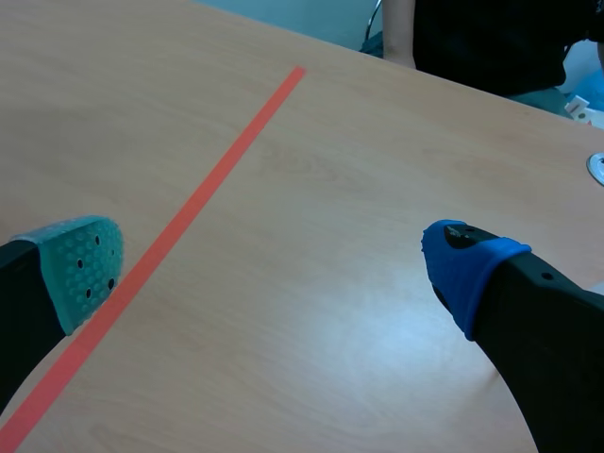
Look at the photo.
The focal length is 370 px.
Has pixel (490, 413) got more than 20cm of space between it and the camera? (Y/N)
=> Y.
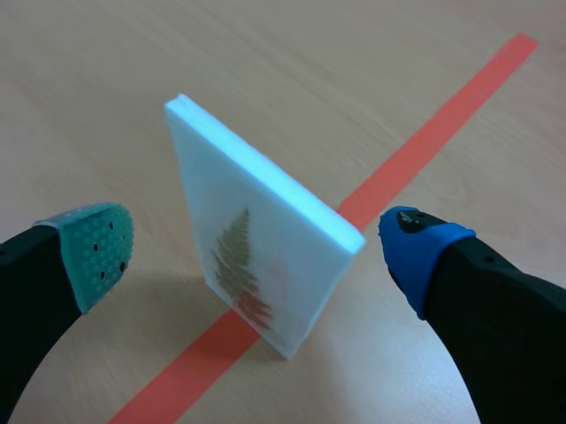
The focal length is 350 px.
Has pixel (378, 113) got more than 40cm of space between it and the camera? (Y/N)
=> N.
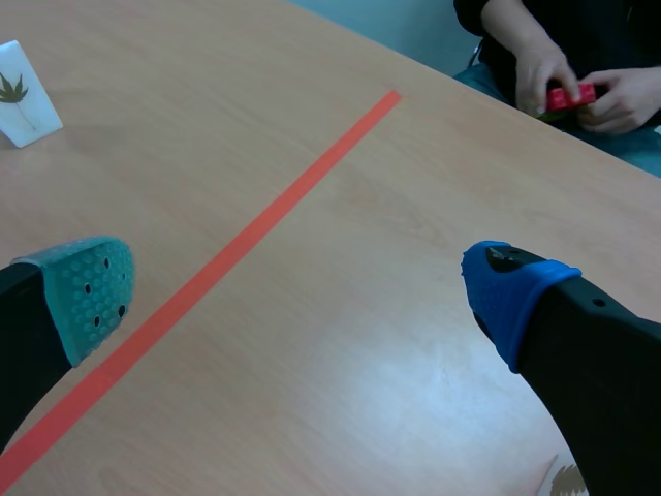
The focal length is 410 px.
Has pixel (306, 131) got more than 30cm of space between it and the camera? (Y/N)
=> Y.
